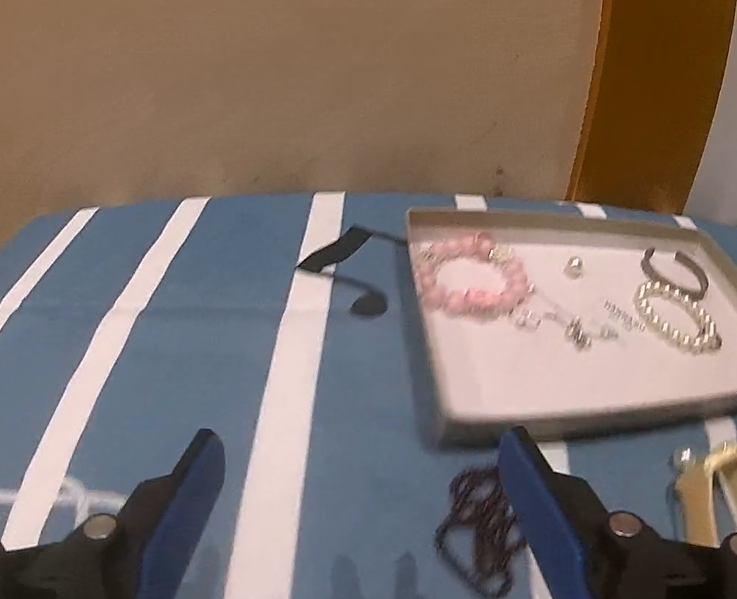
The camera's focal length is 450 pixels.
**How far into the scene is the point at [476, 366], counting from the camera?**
25.5 centimeters

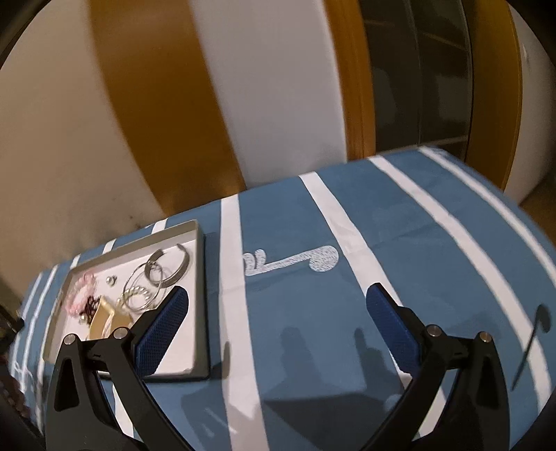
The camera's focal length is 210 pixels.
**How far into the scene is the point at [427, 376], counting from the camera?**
4.1 centimeters

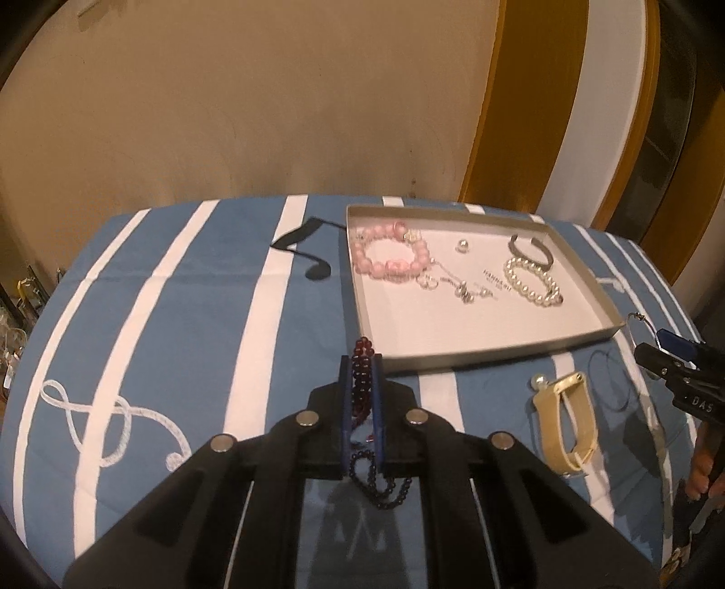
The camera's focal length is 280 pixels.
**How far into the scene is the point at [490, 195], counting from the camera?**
40.7 centimeters

